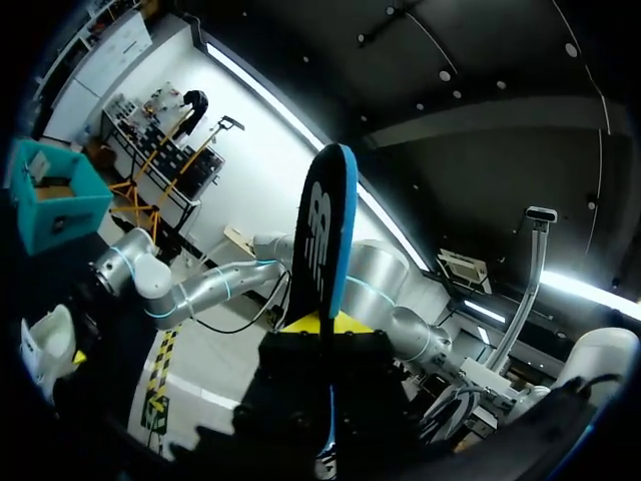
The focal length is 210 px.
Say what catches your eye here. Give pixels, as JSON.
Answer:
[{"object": "insole", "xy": [326, 230]}, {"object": "shoebox", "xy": [55, 195]}]

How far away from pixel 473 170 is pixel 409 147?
1023 millimetres

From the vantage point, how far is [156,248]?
1912 millimetres

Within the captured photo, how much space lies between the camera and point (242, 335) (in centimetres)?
207.0

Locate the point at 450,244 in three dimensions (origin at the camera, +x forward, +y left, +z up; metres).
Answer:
(3.780, -2.563, -0.162)

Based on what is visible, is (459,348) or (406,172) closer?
(406,172)

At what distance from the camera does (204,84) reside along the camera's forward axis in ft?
7.43

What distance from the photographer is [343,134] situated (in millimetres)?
2919

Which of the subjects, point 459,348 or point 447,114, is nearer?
point 447,114

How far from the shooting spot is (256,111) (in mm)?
2684

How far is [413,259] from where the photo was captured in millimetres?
4335

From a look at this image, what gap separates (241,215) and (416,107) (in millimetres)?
2712

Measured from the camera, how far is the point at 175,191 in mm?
2095

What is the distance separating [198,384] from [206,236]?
7.209ft

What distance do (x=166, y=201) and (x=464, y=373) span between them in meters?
3.47

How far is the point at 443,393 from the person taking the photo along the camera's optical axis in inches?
18.75

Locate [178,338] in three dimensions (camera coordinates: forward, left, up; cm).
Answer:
(125.9, 118.3, -82.7)

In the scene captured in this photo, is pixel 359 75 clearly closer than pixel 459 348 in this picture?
Yes
